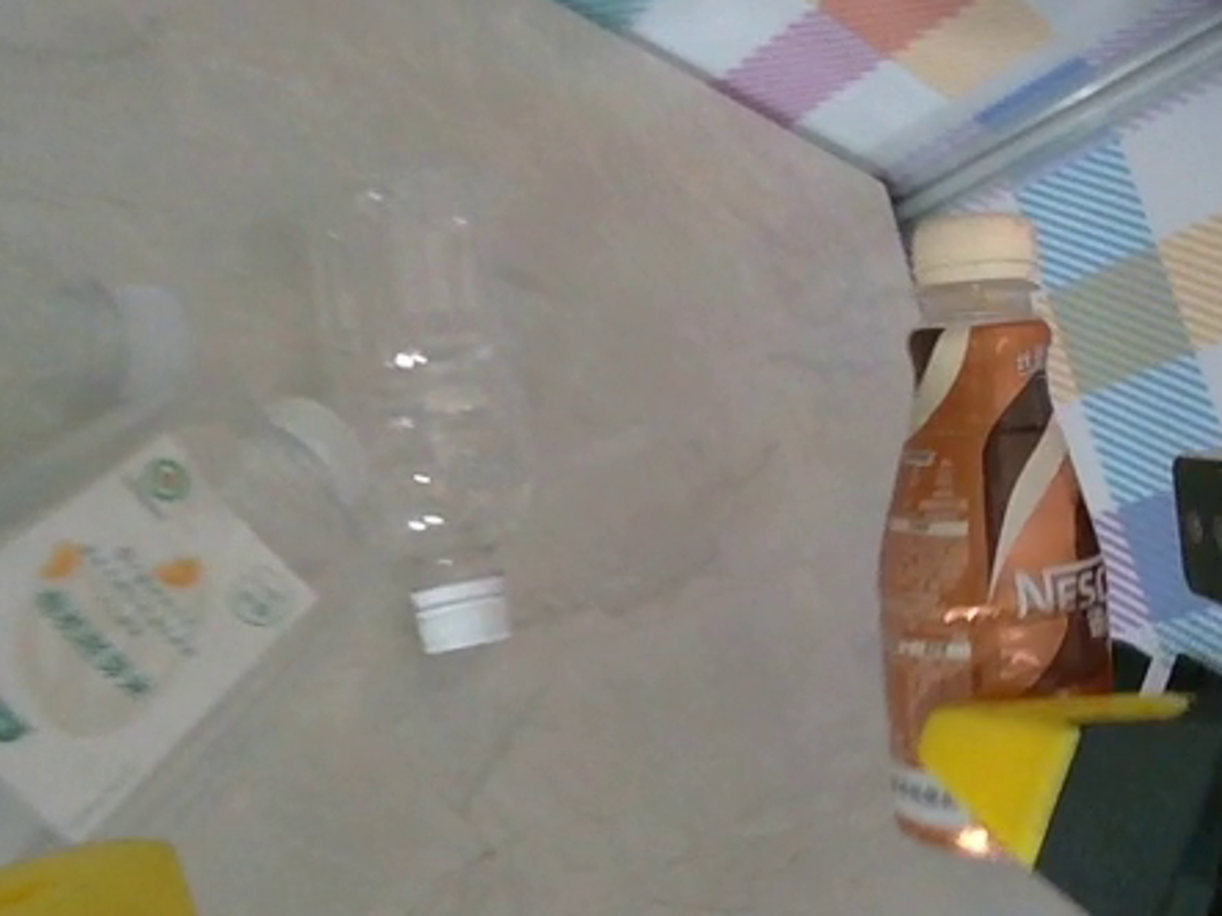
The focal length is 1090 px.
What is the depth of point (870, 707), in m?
0.593
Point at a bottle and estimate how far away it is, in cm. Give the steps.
Pixel: (994, 586)
Endpoints: (883, 541), (1089, 527)
Span in pixels = sqrt((1089 - 883)**2 + (541 - 527)**2) = 206 px
Physical span ~ 5.2 cm
Distance = focal length * physical span / span in pixels = 1090 * 5.2 / 206 = 27.5 cm
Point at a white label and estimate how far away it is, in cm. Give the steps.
Pixel: (86, 646)
Endpoints: (11, 540), (195, 723)
Span in pixels = sqrt((195 - 11)**2 + (723 - 540)**2) = 260 px
Physical span ~ 5.9 cm
Distance = focal length * physical span / span in pixels = 1090 * 5.9 / 260 = 24.7 cm
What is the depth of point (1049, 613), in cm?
26.6
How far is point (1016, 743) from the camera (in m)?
0.252
